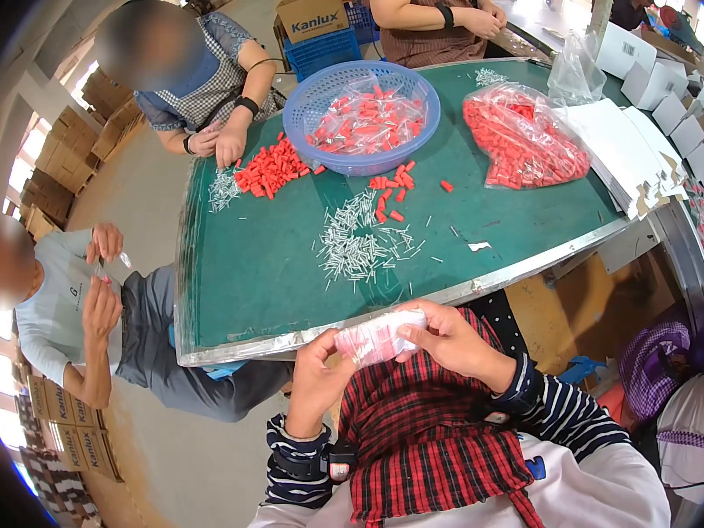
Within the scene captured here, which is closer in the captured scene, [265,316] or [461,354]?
[461,354]

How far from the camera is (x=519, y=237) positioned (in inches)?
14.66

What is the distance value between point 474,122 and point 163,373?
1.036 meters

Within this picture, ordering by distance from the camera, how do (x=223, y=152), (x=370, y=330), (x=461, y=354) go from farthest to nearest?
1. (x=223, y=152)
2. (x=370, y=330)
3. (x=461, y=354)

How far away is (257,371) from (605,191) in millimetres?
1030

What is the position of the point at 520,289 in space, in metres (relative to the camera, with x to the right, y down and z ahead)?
(0.719, 0.116, 1.000)

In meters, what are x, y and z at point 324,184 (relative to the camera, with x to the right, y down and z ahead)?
(-0.053, -0.152, 0.502)

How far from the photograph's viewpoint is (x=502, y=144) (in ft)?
1.309

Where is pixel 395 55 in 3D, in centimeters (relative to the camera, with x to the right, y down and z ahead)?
(12.7, -67.1, 67.4)

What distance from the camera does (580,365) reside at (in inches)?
27.84

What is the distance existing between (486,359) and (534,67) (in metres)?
0.828

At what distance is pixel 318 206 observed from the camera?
1.599 ft

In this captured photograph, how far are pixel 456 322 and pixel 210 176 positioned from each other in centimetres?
65.0

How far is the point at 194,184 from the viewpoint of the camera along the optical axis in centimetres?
61.6

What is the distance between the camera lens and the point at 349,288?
41.9 cm

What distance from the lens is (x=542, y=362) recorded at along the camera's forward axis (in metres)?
0.869

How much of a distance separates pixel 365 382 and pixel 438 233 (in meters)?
0.296

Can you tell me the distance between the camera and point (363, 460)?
13.50 inches

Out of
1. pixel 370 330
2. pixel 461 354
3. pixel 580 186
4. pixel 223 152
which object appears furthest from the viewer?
pixel 223 152

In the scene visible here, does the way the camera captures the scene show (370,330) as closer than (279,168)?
Yes

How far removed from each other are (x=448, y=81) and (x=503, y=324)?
1.952 feet

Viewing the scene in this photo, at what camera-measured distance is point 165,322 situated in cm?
71.6

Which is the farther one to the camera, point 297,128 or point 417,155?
point 417,155
